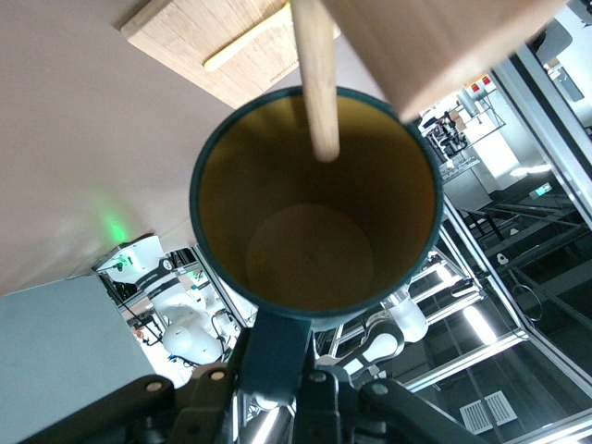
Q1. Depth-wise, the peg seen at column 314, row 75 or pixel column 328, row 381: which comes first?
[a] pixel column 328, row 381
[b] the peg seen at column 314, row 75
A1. b

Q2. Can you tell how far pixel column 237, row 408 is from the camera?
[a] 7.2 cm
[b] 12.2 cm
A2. b

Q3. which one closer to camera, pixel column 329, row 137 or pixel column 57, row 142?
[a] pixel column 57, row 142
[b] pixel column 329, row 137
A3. b

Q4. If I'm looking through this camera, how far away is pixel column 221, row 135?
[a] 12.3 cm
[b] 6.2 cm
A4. a

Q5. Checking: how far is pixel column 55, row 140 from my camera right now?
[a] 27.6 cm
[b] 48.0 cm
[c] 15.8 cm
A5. b

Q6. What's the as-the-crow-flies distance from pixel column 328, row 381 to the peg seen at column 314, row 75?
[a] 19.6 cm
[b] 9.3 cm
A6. b

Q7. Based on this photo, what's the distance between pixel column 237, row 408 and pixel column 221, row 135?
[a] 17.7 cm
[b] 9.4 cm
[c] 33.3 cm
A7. b

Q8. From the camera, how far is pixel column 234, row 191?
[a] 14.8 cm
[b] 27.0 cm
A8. a

